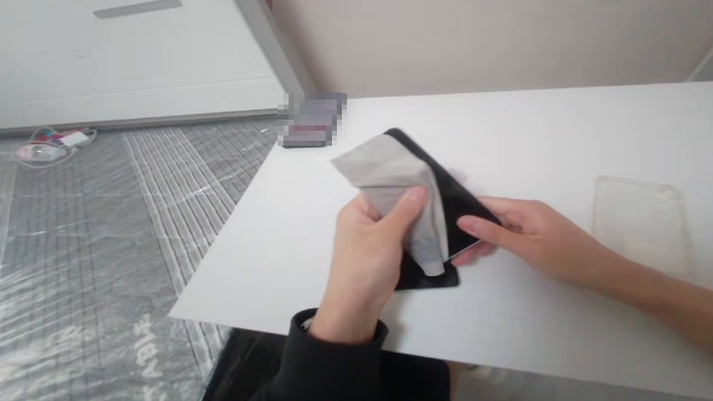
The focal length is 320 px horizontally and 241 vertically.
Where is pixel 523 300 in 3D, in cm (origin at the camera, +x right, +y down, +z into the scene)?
(14.1, 10.9, 28.7)

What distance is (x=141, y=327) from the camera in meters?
0.563

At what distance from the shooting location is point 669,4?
0.555 m

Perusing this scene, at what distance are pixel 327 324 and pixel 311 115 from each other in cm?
40.9

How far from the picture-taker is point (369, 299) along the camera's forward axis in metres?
0.247

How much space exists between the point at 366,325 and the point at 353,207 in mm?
110

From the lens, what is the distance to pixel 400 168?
0.820ft

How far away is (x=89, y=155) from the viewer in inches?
37.57

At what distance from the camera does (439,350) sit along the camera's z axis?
0.948 ft

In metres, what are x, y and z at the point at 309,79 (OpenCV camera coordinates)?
(-0.126, -0.421, 0.786)

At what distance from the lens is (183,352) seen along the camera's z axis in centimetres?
51.8

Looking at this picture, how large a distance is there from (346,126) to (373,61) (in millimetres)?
335

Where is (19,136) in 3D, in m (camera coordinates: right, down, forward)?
(-1.131, -0.293, 1.105)

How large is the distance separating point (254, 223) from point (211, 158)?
19.33 inches

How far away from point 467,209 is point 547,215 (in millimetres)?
59

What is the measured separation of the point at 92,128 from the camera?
1.039 m

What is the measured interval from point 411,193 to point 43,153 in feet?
3.983

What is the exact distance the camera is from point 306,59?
2.391 feet
